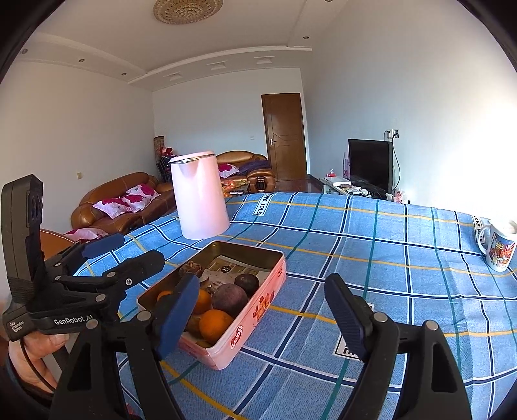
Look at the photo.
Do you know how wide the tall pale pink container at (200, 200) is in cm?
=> 12.4 cm.
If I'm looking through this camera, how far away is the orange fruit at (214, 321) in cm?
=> 19.8 cm.
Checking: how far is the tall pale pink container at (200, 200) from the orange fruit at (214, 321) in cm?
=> 33.0 cm.
